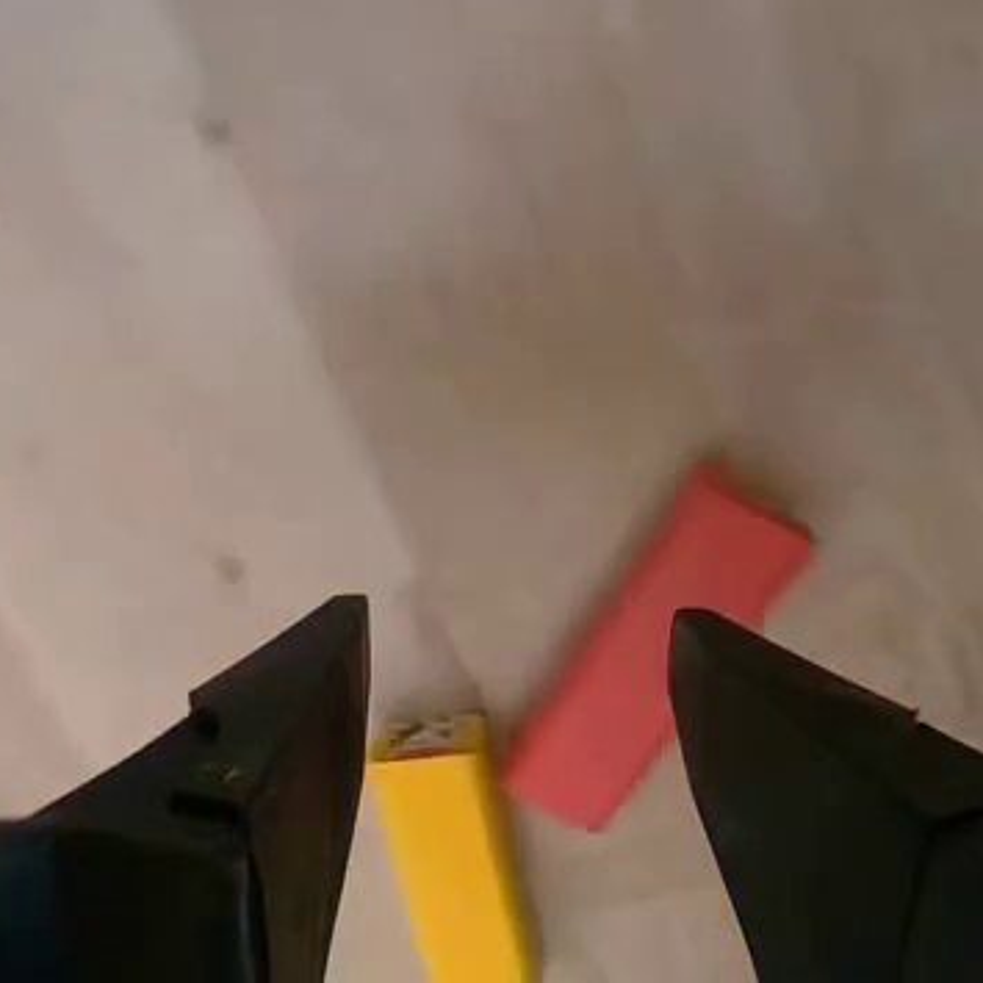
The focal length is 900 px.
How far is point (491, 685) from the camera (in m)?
0.19
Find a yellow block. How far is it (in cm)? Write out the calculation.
Pixel: (452, 851)
Opposite edges: (395, 872), (513, 843)
Size in pixels = sqrt((513 - 395)**2 + (872 - 843)**2) = 122 px
Real size ~ 2.6 cm
Distance = focal length * real size / size in pixels = 900 * 2.6 / 122 = 19.2 cm
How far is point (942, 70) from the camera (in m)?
0.14
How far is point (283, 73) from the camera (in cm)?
15.6
